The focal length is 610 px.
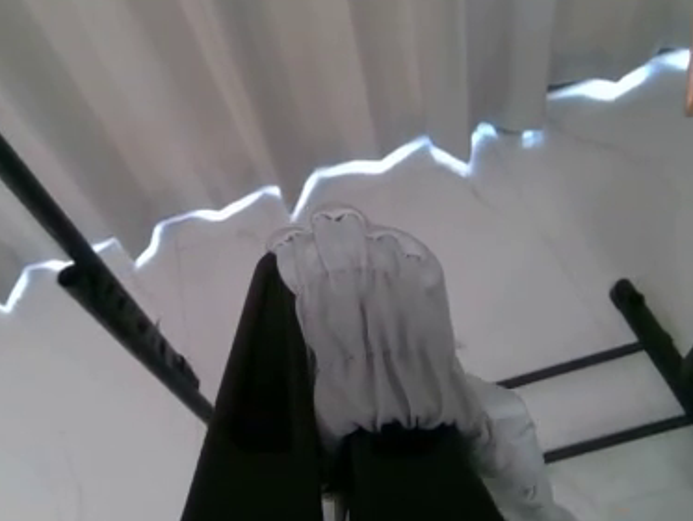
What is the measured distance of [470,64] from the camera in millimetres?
1299

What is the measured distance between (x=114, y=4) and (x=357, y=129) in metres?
0.609

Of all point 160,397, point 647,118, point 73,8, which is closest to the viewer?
point 73,8

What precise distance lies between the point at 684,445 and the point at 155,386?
99.8 centimetres

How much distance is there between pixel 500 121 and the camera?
149.0cm

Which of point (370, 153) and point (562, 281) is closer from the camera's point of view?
point (562, 281)

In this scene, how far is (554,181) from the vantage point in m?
1.428

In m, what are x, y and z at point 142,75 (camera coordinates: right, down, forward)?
(-0.409, -0.372, 1.166)

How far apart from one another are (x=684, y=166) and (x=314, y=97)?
801mm

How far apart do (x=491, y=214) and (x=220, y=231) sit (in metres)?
0.642

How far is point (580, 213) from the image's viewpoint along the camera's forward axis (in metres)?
1.371

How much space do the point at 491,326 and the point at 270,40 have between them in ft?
2.361

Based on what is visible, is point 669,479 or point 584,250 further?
point 584,250

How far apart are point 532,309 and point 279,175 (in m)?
0.614

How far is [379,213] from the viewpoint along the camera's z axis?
1.440m

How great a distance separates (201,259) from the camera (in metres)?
1.452

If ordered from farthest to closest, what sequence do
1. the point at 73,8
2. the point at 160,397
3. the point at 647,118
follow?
the point at 647,118 > the point at 160,397 > the point at 73,8

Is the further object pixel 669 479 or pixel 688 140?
pixel 688 140

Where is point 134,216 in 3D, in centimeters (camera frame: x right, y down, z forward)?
(-51.9, -10.8, 142.1)

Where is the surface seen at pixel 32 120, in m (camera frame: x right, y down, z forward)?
(-0.620, -0.280, 1.118)

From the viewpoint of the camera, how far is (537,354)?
1204mm

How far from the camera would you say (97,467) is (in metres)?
1.188

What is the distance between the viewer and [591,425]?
111.5 cm
